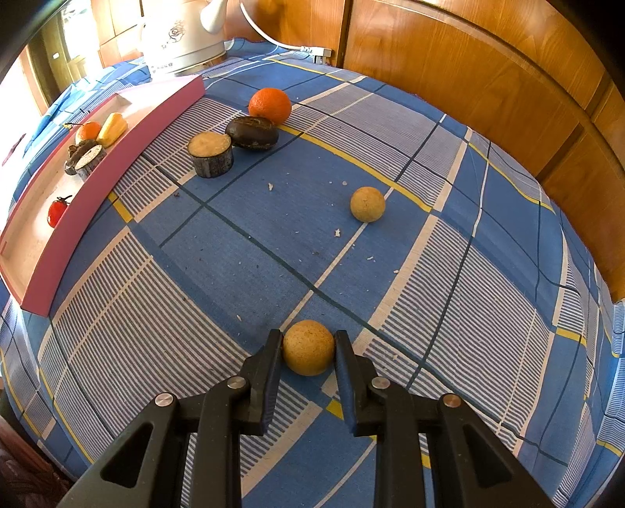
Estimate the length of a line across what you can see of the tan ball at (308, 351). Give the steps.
Actual span ≈ 2.8 cm
Edges: (308, 319), (308, 376)
Span in pixels = 376 - 319 = 57 px
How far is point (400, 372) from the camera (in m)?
0.120
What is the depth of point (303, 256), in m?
0.145
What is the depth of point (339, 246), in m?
0.149
